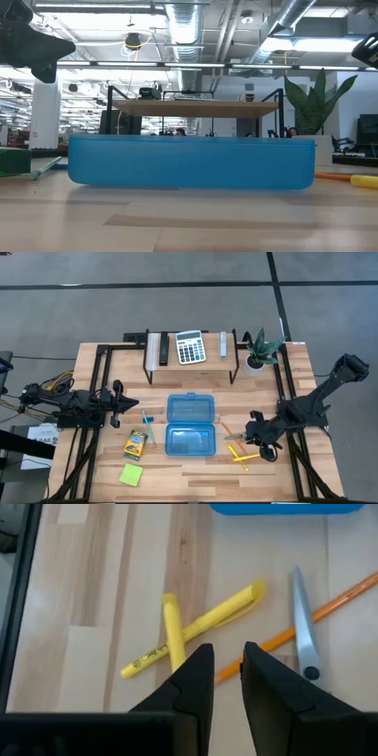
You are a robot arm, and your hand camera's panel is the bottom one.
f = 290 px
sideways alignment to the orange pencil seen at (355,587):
104 mm right
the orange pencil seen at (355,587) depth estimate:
209 mm
